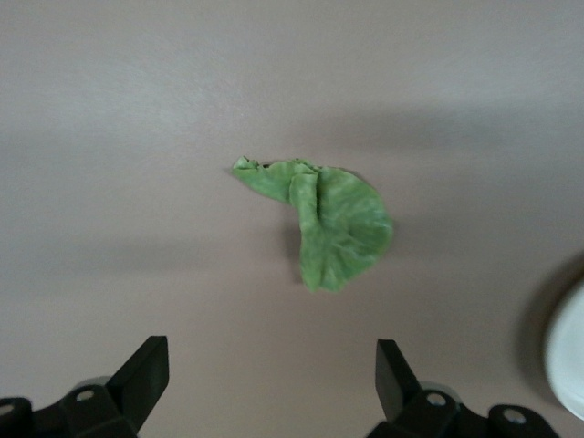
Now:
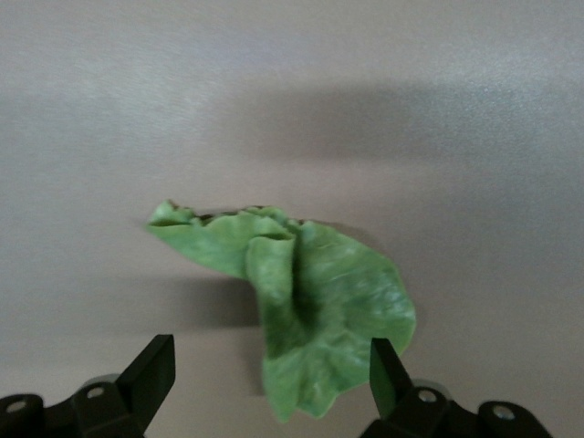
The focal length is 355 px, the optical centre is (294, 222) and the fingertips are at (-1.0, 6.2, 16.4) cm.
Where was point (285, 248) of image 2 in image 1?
[313, 179]
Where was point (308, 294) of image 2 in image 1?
[326, 209]
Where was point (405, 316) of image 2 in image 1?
[385, 226]
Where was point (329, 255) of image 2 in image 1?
[338, 184]
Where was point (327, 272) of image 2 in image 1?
[337, 194]
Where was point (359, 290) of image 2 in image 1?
[356, 209]
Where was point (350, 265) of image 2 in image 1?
[351, 190]
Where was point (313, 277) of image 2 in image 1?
[329, 198]
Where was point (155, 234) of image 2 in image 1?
[236, 176]
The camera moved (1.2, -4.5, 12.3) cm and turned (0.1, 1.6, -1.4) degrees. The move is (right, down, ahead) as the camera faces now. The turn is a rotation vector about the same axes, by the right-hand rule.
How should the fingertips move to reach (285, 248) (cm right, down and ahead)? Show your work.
Same point in image 1: (313, 179)
Lens distortion: small
Without the rotation = (313, 179) rotated by (-0.1, -1.6, 1.4) degrees = (304, 180)
Disparity in y = 180 - 248 = -68 px
Pixels from centre = 180 - 222 = -42 px
Depth = (focal length * move down - pixels from centre * move ahead) / disparity = (355 * (-4.5) - (-42) * 12.3) / (-68) = (-1597.5 - (-516.6)) / (-68) = -1080.9 / (-68) = 15.9 cm
Right of the camera = (x - centre x) * depth / focal length = (285 - 294) * 15.9 / 355 = -0.4 cm
Down from the camera = (y - centre y) * depth / focal length = (248 - 222) * 15.9 / 355 = 1.2 cm
From the fingertips = (right, down, depth) - fingertips = (-0.4, 1.2, 15.9) - (-1.0, 6.2, 16.4) = (0.6, -5.0, -0.5) cm
Between the fingers? no
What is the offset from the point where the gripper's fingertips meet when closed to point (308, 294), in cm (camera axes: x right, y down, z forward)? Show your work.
Same point in image 1: (326, 209)
Lens distortion: small
Without the rotation = (326, 209) rotated by (-0.1, -1.6, 1.4) degrees = (316, 210)
Disparity in y = 210 - 294 = -84 px
Pixels from centre = 210 - 222 = -12 px
Depth = (focal length * move down - pixels from centre * move ahead) / disparity = (355 * (-4.5) - (-12) * 12.3) / (-84) = (-1597.5 - (-147.6)) / (-84) = -1449.9 / (-84) = 17.3 cm
Right of the camera = (x - centre x) * depth / focal length = (308 - 294) * 17.3 / 355 = 0.7 cm
Down from the camera = (y - centre y) * depth / focal length = (294 - 222) * 17.3 / 355 = 3.5 cm
From the fingertips = (right, down, depth) - fingertips = (0.7, 3.5, 17.3) - (-1.0, 6.2, 16.4) = (1.7, -2.7, 0.9) cm
Between the fingers? no
